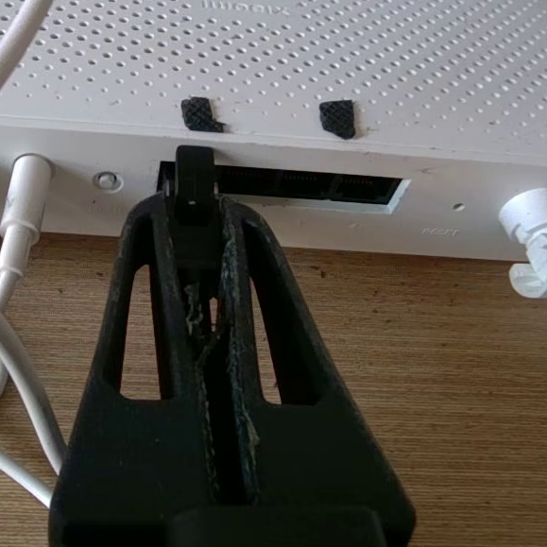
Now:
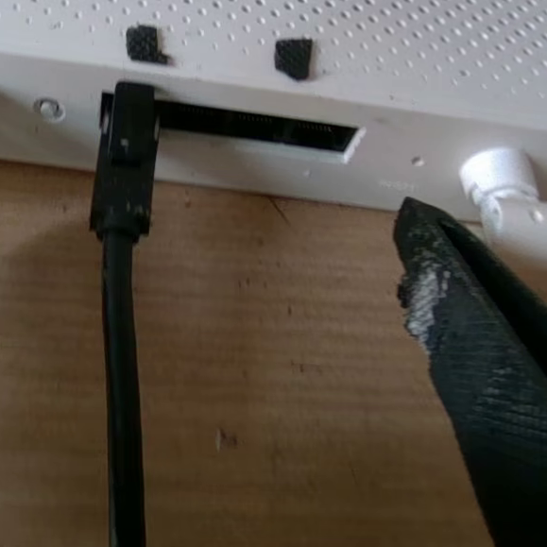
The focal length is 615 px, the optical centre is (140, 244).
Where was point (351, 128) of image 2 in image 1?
[396, 180]
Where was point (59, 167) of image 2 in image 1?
[116, 237]
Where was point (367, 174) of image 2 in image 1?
[410, 222]
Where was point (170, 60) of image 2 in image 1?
[225, 128]
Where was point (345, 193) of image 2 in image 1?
[390, 242]
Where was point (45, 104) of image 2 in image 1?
[104, 177]
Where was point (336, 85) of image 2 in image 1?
[381, 140]
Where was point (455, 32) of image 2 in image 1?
[478, 86]
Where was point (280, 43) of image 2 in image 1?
[323, 106]
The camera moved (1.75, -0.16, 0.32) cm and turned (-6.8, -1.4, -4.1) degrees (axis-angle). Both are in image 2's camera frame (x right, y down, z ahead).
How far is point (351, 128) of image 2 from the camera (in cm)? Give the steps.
Same point in image 1: (396, 180)
Lens distortion: small
Corrected for the turn = (396, 180) rotated by (6.8, 1.4, 4.1) degrees = (425, 124)
Parallax in x = 425 - 351 = 74 px
Pixels from centre = 425 - 140 = 285 px
Depth = (focal length · move right - pixels from centre · move ahead) / parallax = (615 · 1.75 - 285 · 0.32) / 74 = (1076.25 - 91.2) / 74 = 985.05 / 74 = 13.3 cm
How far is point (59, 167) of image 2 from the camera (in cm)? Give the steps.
Same point in image 1: (116, 237)
Lens distortion: small
Corrected for the turn = (116, 237) rotated by (6.8, 1.4, 4.1) degrees = (134, 162)
Parallax in x = 134 - 59 = 75 px
Pixels from centre = 134 - 140 = -6 px
Depth = (focal length · move right - pixels from centre · move ahead) / parallax = (615 · 1.75 - (-6) · 0.32) / 75 = (1076.25 - (-1.92)) / 75 = 1078.17 / 75 = 14.4 cm
